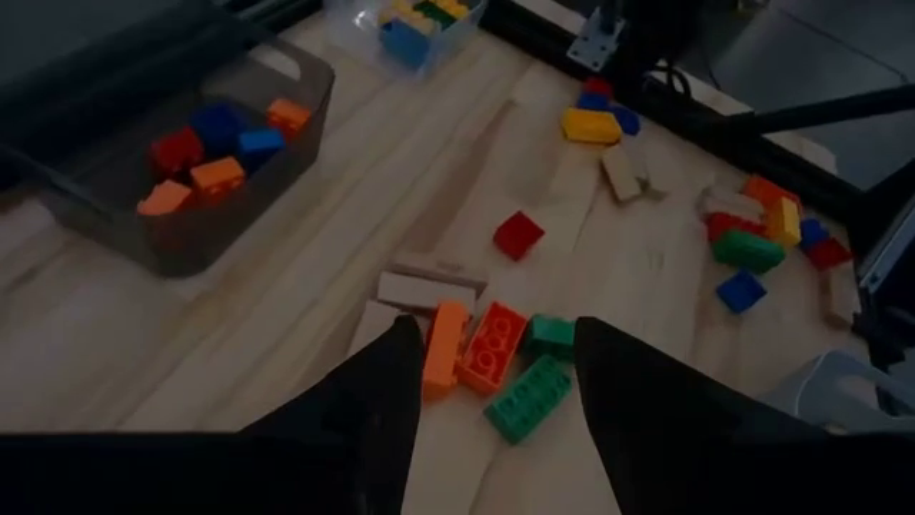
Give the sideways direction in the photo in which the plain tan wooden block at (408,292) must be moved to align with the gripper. right
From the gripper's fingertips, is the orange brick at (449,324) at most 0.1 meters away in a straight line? no
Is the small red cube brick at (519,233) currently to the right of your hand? yes
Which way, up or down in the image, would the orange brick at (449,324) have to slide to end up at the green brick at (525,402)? down
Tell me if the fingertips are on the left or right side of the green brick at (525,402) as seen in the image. left
